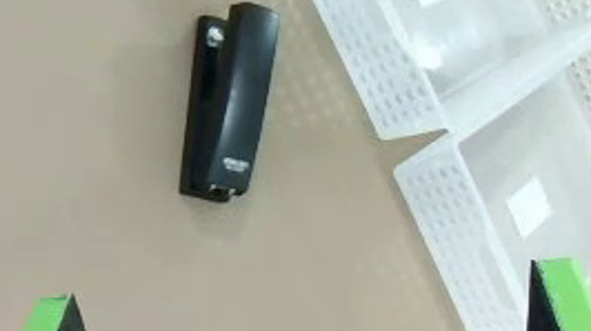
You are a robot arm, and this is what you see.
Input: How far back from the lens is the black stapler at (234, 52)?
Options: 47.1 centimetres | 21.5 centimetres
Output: 47.1 centimetres
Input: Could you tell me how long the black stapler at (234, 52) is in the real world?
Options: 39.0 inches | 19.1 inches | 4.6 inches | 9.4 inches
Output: 4.6 inches
